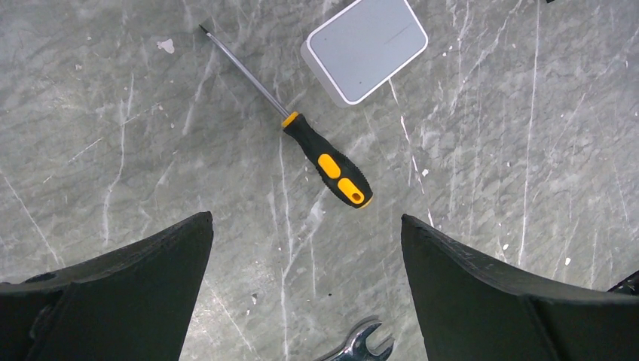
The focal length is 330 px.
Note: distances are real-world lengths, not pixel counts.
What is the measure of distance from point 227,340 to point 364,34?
0.956 feet

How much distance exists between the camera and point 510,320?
0.210 feet

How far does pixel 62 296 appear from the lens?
0.063 meters

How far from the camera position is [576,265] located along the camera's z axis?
413mm

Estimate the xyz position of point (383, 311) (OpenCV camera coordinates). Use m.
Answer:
(0.066, 0.132, 0.330)

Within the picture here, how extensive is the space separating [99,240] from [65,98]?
0.109 m

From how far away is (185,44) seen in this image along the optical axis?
0.842 feet

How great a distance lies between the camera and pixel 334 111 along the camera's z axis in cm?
29.9

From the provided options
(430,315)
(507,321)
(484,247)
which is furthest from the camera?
(484,247)

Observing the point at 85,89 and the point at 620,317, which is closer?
the point at 620,317

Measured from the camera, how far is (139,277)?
0.089 m

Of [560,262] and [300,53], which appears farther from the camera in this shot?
[560,262]

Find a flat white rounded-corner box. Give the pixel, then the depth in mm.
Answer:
(365, 46), 279 mm

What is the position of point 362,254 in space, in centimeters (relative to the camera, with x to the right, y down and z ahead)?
(4.3, 7.0, 31.8)

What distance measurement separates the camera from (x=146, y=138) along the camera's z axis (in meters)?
0.253

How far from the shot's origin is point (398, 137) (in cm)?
32.0

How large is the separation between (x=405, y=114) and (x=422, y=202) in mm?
91

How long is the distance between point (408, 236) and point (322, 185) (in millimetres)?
171
